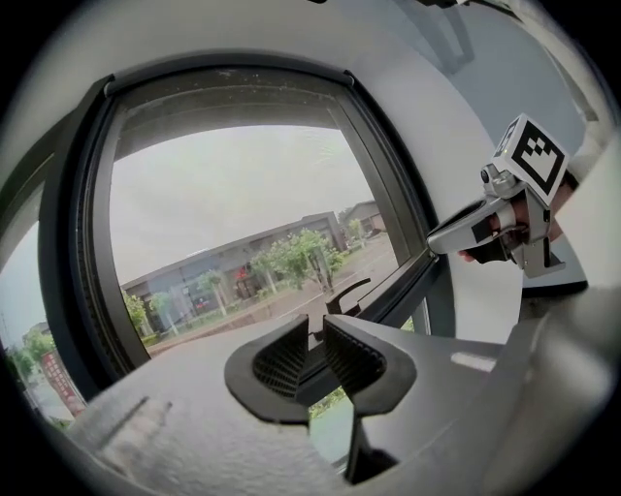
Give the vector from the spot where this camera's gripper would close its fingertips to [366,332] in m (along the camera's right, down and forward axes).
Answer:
(0.023, -0.005, -0.038)

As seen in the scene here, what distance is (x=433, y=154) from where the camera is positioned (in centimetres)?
33.2

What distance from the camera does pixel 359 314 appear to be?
261mm

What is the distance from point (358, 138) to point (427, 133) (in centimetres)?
23.7

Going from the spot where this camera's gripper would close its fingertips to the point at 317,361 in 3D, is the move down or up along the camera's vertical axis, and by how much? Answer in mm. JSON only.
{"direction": "down", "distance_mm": 125}

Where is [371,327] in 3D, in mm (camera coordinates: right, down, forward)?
(35, 48, 75)

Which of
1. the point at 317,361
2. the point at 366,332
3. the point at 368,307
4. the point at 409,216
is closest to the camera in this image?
the point at 366,332

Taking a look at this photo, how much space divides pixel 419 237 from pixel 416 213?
0.079 metres

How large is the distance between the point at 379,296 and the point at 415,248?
0.272 metres

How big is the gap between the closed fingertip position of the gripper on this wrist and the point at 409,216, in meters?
0.465

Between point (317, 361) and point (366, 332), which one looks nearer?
point (366, 332)

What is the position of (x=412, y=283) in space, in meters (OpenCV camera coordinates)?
(0.264, 0.096, 0.329)

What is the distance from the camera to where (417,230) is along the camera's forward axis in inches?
16.16

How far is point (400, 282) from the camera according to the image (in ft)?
1.028

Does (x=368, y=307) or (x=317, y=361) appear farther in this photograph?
(x=368, y=307)

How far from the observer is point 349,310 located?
278mm

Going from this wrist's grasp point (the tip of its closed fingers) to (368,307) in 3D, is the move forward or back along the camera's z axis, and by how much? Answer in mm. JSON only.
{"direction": "forward", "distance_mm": 161}

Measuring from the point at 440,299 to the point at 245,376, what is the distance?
2.321ft

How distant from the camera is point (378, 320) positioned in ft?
0.887

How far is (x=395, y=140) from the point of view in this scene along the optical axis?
399 millimetres

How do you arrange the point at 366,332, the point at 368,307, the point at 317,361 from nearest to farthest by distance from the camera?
the point at 366,332, the point at 317,361, the point at 368,307

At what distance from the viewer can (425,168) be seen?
0.371 metres

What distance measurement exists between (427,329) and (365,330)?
30.37 inches

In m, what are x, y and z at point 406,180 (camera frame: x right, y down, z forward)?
(0.305, -0.212, 0.399)

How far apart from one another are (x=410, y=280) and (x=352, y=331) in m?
0.346

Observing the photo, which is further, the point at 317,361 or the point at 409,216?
the point at 409,216

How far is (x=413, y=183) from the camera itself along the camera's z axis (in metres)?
0.403
